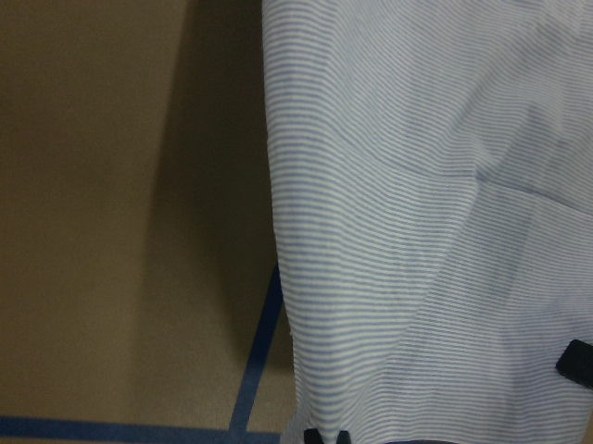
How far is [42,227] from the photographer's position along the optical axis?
0.582ft

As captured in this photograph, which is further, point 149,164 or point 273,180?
point 149,164

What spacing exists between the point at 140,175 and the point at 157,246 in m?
0.03

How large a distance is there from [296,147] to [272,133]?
0.01 metres

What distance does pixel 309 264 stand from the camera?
0.502 ft

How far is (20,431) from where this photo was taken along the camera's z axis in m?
0.18

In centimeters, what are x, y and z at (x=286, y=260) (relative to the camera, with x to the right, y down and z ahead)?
(-0.4, 1.3, 15.7)

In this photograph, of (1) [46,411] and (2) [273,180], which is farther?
(1) [46,411]

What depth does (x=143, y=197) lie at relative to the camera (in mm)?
189

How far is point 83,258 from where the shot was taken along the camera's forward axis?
0.18 metres

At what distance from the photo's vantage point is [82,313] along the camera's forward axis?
18.6 centimetres

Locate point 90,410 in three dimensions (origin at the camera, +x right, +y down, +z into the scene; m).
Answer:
(-0.092, 0.083, 0.191)

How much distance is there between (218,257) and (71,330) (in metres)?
0.07

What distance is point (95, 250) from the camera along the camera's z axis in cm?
18.5

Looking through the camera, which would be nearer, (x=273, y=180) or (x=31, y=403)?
(x=273, y=180)

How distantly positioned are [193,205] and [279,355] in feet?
0.29

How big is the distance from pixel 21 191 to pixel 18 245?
2.2 centimetres

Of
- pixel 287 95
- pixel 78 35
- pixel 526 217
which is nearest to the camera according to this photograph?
pixel 287 95

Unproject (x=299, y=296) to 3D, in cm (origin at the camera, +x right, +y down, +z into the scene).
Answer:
(0.1, 2.6, 15.4)

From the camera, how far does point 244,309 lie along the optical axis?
0.21 meters

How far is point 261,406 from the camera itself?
0.22 meters

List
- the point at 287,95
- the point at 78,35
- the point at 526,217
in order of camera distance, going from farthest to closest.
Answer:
the point at 526,217, the point at 78,35, the point at 287,95

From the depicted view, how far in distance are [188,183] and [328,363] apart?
10.1cm
